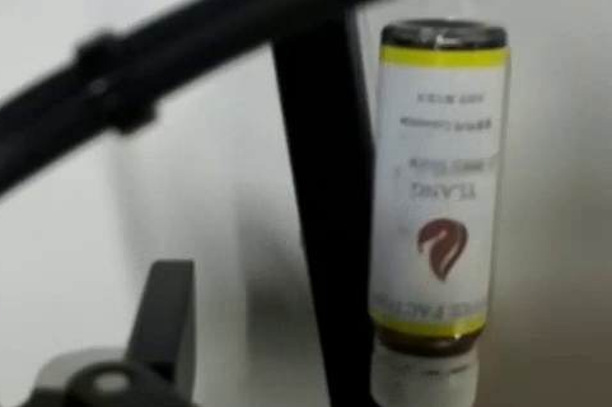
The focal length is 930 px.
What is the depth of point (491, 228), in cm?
18.2
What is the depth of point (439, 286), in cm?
18.0
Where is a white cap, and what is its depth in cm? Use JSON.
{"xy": [421, 384], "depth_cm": 18.7}
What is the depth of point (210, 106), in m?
0.199
